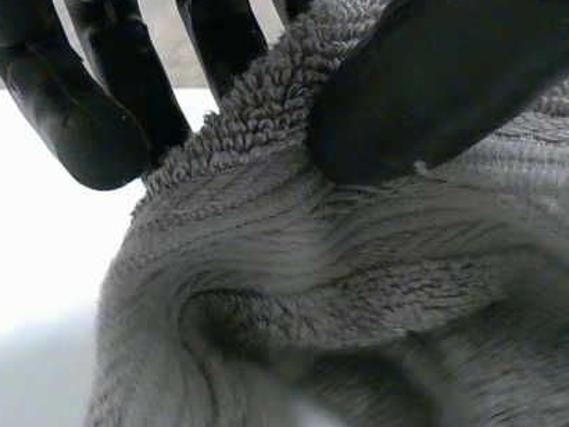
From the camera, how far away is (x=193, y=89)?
616 millimetres

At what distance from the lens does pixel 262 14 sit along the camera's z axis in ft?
1.95

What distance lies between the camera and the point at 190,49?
1.970ft

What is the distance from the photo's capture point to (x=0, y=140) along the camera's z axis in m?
0.42
